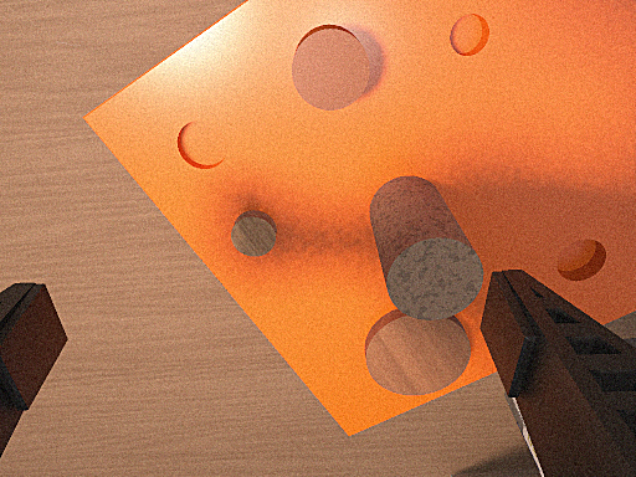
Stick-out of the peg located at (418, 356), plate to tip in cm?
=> 0.7 cm
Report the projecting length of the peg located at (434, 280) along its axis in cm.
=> 5.2 cm
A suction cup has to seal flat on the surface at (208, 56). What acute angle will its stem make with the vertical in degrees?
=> 0 degrees
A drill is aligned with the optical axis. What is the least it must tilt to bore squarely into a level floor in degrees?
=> 27 degrees
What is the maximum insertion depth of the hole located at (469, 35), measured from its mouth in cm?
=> 0.8 cm
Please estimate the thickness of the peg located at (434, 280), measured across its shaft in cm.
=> 2.9 cm
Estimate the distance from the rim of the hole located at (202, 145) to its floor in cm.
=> 0.5 cm
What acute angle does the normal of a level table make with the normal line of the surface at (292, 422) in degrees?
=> 0 degrees
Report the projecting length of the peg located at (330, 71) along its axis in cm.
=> 1.9 cm
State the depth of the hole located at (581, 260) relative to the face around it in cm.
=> 0.8 cm
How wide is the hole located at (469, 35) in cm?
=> 1.3 cm
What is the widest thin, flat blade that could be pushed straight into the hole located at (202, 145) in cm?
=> 1.8 cm
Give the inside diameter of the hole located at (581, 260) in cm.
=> 2.0 cm
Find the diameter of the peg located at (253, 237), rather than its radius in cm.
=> 1.7 cm
